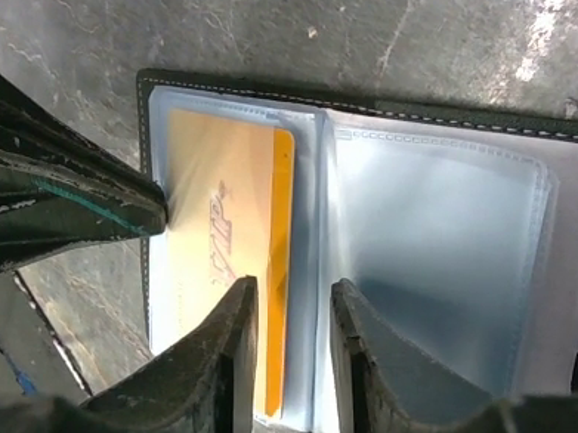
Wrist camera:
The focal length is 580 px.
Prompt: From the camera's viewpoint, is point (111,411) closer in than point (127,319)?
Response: Yes.

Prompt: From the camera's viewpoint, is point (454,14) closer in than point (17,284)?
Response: Yes.

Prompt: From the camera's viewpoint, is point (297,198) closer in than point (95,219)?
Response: Yes.

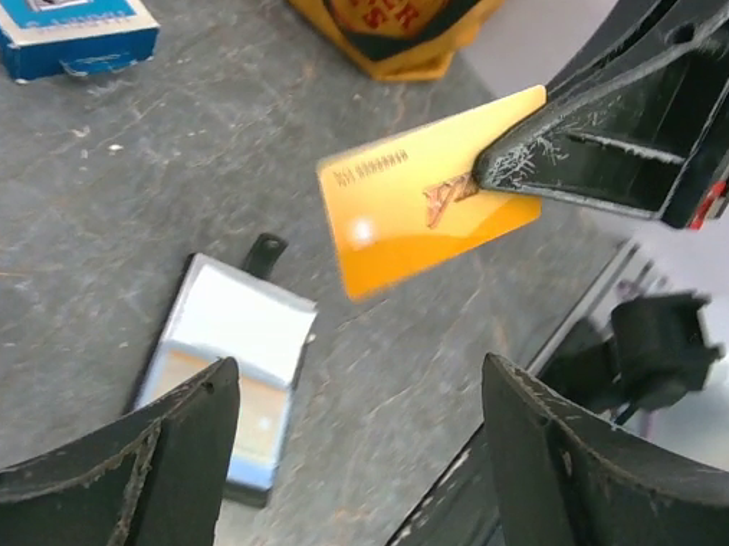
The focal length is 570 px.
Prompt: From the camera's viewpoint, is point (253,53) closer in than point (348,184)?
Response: No.

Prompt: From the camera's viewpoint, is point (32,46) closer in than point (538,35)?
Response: Yes.

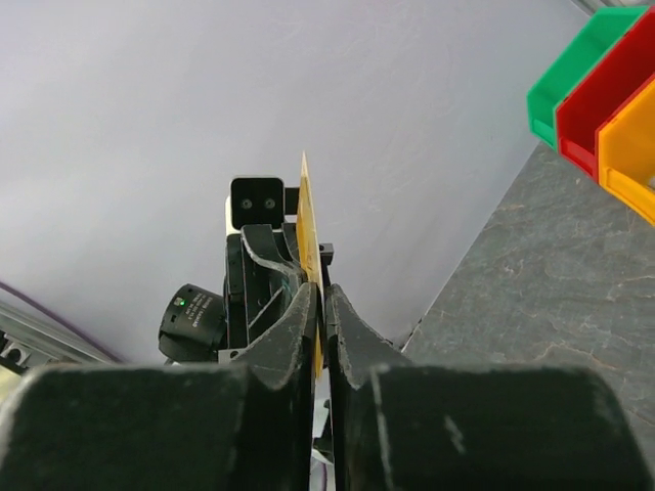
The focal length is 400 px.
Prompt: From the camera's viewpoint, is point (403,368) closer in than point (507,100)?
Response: Yes.

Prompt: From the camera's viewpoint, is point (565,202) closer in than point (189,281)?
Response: Yes.

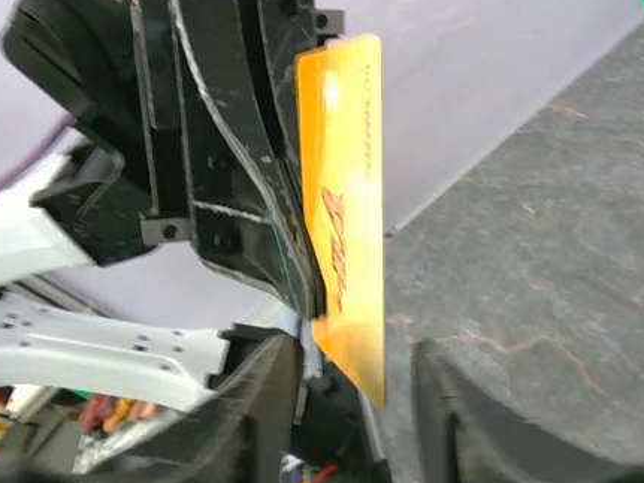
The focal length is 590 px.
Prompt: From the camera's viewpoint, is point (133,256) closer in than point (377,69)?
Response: No.

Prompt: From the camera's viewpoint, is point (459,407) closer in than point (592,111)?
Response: Yes.

